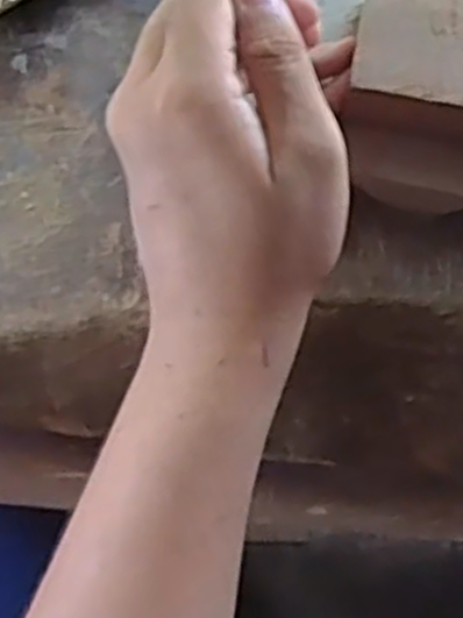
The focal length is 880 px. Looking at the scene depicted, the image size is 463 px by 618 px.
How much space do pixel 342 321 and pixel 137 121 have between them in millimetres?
116

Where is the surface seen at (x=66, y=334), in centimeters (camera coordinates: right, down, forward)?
(-6.0, 0.9, 33.1)

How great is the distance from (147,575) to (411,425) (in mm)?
130

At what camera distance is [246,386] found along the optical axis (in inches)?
11.23

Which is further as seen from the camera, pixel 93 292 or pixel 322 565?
pixel 322 565

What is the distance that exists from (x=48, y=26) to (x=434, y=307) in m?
0.207

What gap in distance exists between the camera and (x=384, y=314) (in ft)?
1.114

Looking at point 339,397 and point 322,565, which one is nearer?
point 339,397

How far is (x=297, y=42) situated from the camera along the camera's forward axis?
27.7 centimetres

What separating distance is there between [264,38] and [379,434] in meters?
0.164

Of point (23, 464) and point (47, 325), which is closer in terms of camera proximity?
point (47, 325)

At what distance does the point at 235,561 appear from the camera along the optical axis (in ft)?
0.973

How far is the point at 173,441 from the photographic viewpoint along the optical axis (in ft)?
0.911

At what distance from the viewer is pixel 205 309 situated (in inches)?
11.15

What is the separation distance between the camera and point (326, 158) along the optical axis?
27.2cm

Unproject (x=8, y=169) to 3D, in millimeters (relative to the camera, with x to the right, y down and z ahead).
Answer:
(-90, -57, 358)

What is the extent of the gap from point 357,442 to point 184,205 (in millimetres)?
135

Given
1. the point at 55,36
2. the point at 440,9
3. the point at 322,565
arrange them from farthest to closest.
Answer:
the point at 322,565 > the point at 55,36 > the point at 440,9

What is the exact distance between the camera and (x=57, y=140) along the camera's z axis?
0.363 metres

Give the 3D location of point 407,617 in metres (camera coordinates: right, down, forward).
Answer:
(0.185, 0.319, 0.947)

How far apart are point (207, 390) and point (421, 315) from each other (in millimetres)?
104

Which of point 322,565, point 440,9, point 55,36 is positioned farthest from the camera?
point 322,565

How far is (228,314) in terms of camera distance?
11.09 inches
